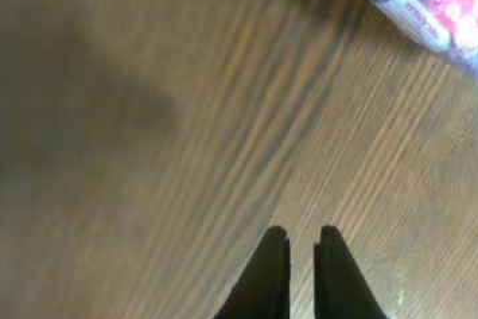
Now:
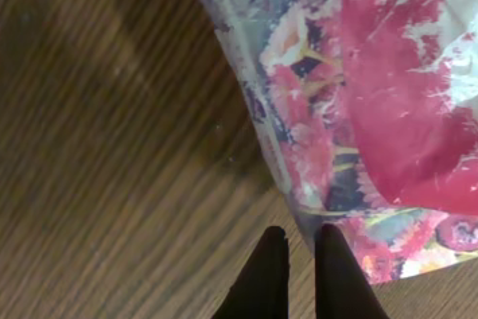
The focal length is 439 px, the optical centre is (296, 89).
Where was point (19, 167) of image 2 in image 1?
[117, 68]
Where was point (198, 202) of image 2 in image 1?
[269, 77]
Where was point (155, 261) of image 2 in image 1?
[242, 135]
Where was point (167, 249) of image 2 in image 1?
[250, 123]
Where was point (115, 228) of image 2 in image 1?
[203, 110]
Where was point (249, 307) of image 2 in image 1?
on the gripper
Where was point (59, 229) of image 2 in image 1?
[159, 117]
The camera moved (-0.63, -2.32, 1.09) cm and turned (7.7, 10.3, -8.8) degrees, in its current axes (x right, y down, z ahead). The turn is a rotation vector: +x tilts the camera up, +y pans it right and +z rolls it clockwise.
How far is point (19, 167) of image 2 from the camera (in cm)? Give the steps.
In image 1: (117, 68)
Lens distortion: small
With the camera's turn undone = (117, 68) rotated by (-7.7, -10.3, 8.8) degrees = (19, 92)
Parallax in y = 92 - 167 = -75 px
Pixels from centre = 92 - 89 = 3 px
Depth = (focal length * move down - pixels from centre * move ahead) / parallax = (439 * (-2.32) - 3 * 1.09) / (-75) = (-1018.48 - 3.27) / (-75) = -1021.75 / (-75) = 13.6 cm
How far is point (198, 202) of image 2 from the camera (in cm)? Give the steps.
In image 1: (269, 77)
Lens distortion: small
With the camera's turn undone = (269, 77) rotated by (-7.7, -10.3, 8.8) degrees = (186, 126)
Parallax in y = 126 - 202 = -76 px
Pixels from centre = 126 - 89 = 37 px
Depth = (focal length * move down - pixels from centre * move ahead) / parallax = (439 * (-2.32) - 37 * 1.09) / (-76) = (-1018.48 - 40.33) / (-76) = -1058.81 / (-76) = 13.9 cm
